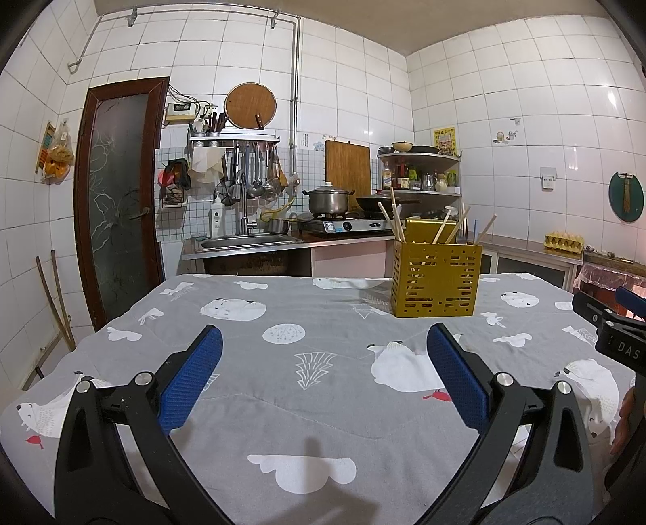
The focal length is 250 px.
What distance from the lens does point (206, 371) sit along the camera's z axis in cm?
8.8

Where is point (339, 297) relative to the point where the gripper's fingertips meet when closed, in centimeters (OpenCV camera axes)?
(3.4, 4.6, 36.2)

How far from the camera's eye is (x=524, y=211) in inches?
56.50

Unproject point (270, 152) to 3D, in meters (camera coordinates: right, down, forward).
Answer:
(-0.357, -0.712, 1.563)

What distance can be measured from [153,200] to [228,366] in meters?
1.479

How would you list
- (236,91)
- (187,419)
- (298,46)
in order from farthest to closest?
(298,46) > (236,91) > (187,419)

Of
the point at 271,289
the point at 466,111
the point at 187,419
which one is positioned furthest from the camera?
the point at 466,111

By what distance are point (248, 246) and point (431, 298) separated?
87.1 cm

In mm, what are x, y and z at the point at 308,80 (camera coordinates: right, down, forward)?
(-114, -1408, 1629)

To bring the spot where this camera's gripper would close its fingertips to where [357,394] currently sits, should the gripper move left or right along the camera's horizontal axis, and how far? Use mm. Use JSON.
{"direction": "right", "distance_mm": 36}

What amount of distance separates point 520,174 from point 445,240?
1714 millimetres

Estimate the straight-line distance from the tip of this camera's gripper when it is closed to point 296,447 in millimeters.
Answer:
125

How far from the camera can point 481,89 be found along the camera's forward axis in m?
1.480

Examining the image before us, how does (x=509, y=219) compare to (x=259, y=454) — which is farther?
(x=509, y=219)

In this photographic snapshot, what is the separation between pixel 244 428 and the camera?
17.3cm

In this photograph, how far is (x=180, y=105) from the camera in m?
1.193

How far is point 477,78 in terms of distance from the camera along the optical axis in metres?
1.474

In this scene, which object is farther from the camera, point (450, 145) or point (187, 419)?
point (450, 145)

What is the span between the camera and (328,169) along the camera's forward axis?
183.1cm

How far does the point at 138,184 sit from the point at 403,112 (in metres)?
2.451

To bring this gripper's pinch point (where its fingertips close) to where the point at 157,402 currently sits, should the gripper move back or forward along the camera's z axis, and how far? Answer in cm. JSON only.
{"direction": "back", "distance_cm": 7.4}

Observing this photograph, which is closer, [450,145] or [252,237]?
[252,237]

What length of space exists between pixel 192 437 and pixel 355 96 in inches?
93.04

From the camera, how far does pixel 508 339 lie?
293 millimetres

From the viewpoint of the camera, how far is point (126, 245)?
4.110ft

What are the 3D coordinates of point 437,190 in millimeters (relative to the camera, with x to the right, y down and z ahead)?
(978, -569, 1917)

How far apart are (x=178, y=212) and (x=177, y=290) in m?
1.138
